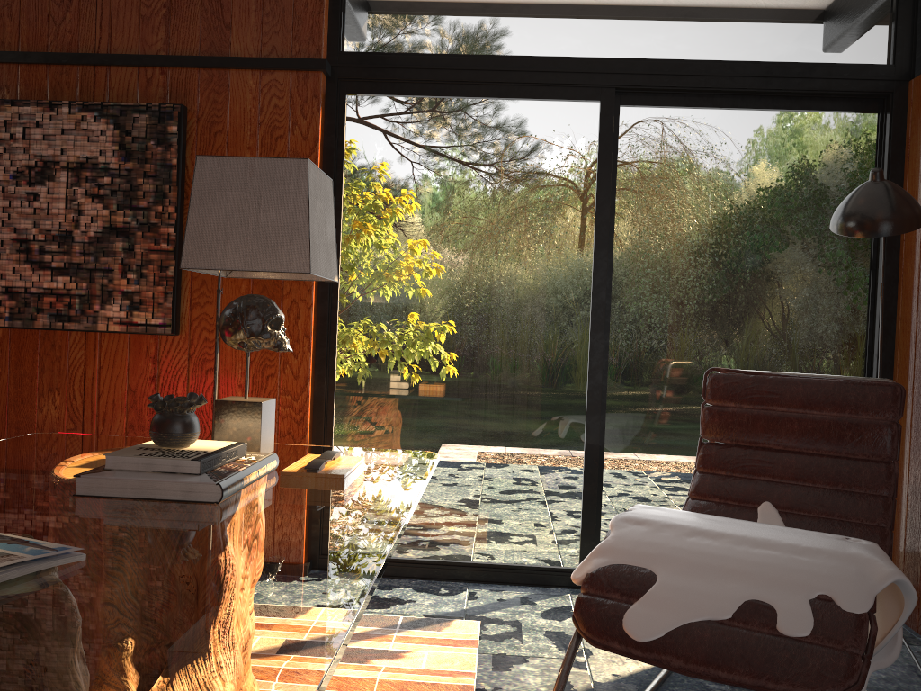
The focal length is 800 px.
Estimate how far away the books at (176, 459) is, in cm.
166.7
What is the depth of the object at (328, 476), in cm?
175.8
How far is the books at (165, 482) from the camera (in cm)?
166.3
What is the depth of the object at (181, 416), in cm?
167.6
